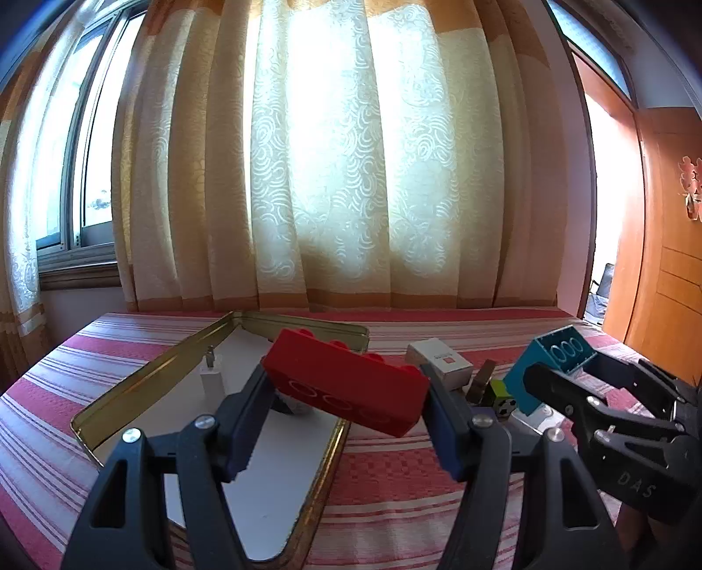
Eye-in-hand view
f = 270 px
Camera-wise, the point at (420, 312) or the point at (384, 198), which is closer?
The point at (384, 198)
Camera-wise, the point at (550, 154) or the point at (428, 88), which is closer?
The point at (428, 88)
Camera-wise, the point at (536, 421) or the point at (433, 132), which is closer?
The point at (536, 421)
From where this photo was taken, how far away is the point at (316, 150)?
430 millimeters
